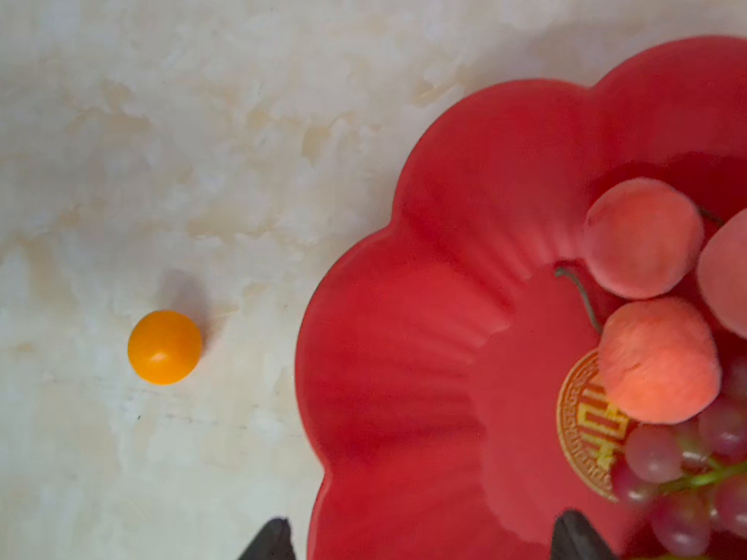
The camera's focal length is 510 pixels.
The peach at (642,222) would vanish from the frame earliest under a pan in which direction, left or right? -> Left.
With the camera's rightward direction counted as positive, is the sideways correction the gripper needs to line up with the peach negative or positive? -> Positive.
Sorting the image centre and the gold emblem by x ascending, which comes first, the centre or the object? -> The centre.
Would the test x < width / 2 evaluate to true for the gold emblem? -> No.
